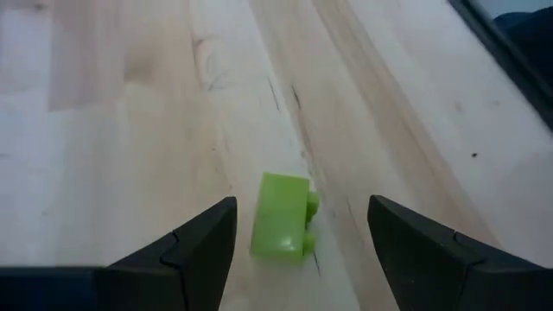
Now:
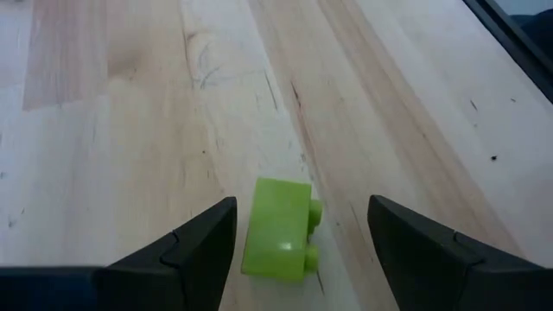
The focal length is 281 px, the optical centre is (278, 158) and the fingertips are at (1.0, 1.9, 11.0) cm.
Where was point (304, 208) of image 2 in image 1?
[303, 200]
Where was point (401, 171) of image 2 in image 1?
[391, 167]
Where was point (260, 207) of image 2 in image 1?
[266, 199]
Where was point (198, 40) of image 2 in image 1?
[206, 45]
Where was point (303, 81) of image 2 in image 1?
[303, 85]
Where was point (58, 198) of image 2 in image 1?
[83, 191]
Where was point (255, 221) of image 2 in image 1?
[261, 211]
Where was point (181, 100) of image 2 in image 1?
[191, 103]
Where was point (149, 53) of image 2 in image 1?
[161, 59]
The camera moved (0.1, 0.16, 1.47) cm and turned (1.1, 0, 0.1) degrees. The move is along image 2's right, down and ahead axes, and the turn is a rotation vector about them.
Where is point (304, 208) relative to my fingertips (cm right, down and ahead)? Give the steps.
Same point in image 1: (303, 200)
Lens distortion: small
Without the rotation = (303, 200) rotated by (-1.1, 0, -0.1) degrees = (303, 205)
Disparity in y = 205 − 208 = -3 px, too small to triangulate
Estimated depth ≈ 9.4 cm
Right of the camera = (x − centre x) × depth / focal length = (304 − 278) × 9.4 / 281 = 0.9 cm
Down from the camera = (y − centre y) × depth / focal length = (208 − 158) × 9.4 / 281 = 1.7 cm
Offset = (right, down, depth) − fingertips = (0.9, 1.7, 9.4) − (1.0, 1.9, 11.0) = (-0.1, -0.2, -1.6) cm
If I closed now, would that point be between the fingertips? yes
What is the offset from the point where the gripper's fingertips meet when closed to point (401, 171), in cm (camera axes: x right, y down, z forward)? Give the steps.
Same point in image 1: (391, 167)
Lens distortion: small
Without the rotation = (391, 167) rotated by (-1.1, 0, -0.1) degrees = (391, 172)
Disparity in x = 391 − 401 = -10 px
Pixels from centre = 391 − 278 = 113 px
Depth = (focal length × move right − pixels from centre × move ahead) / disparity = (281 × 0.1 − 113 × 1.47) / (-10) = (28.1 − 166.11) / (-10) = -138.01 / (-10) = 13.8 cm
Right of the camera = (x − centre x) × depth / focal length = (401 − 278) × 13.8 / 281 = 6.0 cm
Down from the camera = (y − centre y) × depth / focal length = (171 − 158) × 13.8 / 281 = 0.6 cm
Offset = (right, down, depth) − fingertips = (6.0, 0.6, 13.8) − (1.0, 1.9, 11.0) = (5.0, -1.3, 2.8) cm
If I closed now, would that point be between the fingertips? no
